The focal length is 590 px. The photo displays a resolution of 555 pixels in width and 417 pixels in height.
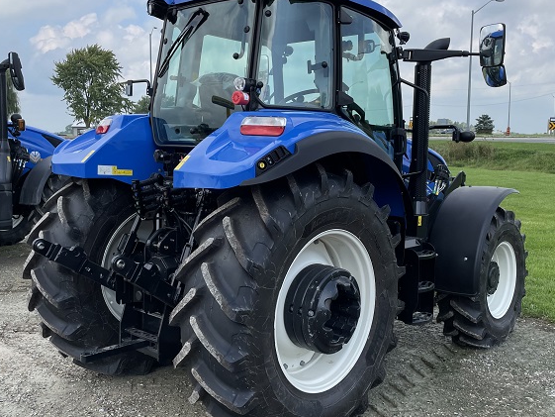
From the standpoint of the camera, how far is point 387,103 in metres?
4.06

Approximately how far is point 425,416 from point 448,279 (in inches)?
46.1

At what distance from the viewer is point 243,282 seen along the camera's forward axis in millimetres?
2643

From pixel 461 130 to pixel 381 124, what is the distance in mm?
985

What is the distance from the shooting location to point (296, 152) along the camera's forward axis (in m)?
2.76

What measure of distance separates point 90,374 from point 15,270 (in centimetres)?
381

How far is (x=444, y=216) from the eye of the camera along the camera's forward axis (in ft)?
14.5

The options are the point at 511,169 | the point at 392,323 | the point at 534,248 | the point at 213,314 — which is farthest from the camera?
the point at 511,169

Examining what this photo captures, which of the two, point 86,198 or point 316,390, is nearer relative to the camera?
point 316,390

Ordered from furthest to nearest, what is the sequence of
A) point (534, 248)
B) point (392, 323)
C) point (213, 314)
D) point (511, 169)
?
point (511, 169), point (534, 248), point (392, 323), point (213, 314)

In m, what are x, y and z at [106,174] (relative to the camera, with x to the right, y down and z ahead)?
(-1.01, -0.20, 3.55)

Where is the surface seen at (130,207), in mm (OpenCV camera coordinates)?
(-934, -8, 3816)

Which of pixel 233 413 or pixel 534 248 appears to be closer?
pixel 233 413

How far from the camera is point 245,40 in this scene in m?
3.32

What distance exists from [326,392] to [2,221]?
5757mm

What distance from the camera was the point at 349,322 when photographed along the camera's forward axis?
3.05 metres

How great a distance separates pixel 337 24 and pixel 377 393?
2.26m

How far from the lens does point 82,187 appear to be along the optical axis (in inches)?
147

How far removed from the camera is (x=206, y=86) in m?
3.62

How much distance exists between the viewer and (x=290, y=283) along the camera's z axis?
9.92 feet

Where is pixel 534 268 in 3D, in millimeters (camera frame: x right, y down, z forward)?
(3077, 721, 7004)

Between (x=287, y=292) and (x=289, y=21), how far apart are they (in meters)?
1.49

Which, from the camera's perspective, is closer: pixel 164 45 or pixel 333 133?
pixel 333 133
